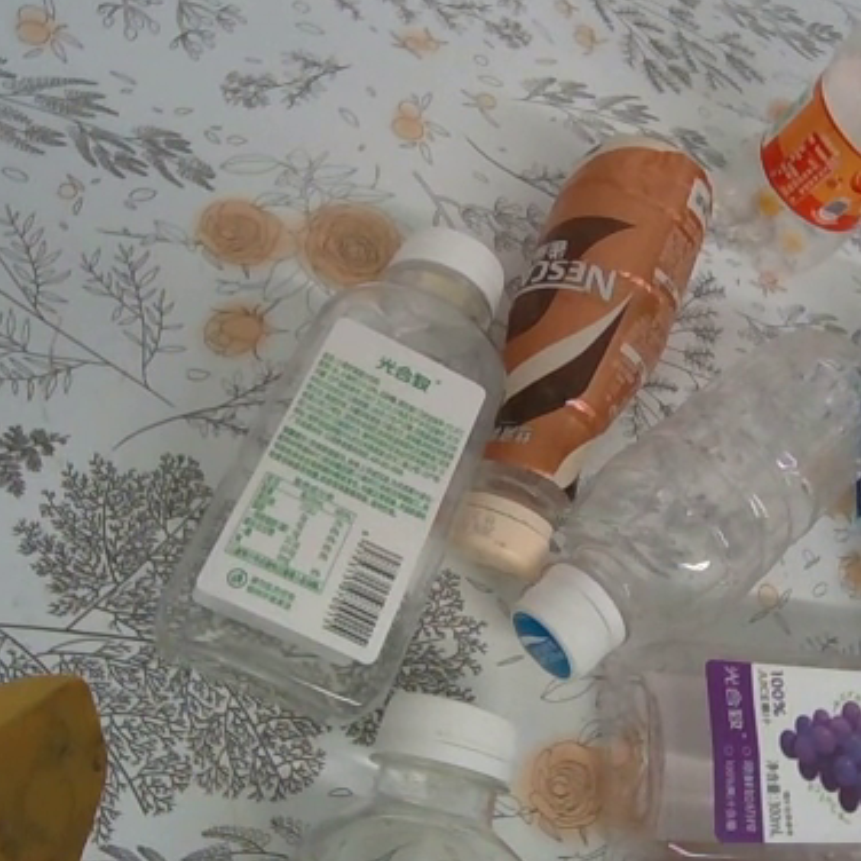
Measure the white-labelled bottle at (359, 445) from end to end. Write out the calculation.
True size ≈ 15.6 cm
Opposite edges: (255, 689), (451, 233)
Apparent size = √((451 − 255)² + (689 − 233)²) = 496 px
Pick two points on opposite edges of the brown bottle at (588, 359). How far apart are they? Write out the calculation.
True size ≈ 5.0 cm
Opposite edges: (508, 327), (642, 381)
Apparent size = √((642 − 508)² + (381 − 327)²) = 144 px
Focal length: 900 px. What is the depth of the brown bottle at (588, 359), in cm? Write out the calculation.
Depth = focal length × true size ÷ apparent size = 900 × 5.0 ÷ 144 = 31.2 cm
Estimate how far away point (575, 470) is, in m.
0.299
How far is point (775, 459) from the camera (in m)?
0.300
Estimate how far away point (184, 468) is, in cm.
28.5
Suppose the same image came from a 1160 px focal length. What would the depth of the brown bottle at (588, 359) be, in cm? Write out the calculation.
Depth = focal length × true size ÷ apparent size = 1160 × 5.0 ÷ 144 = 40.3 cm
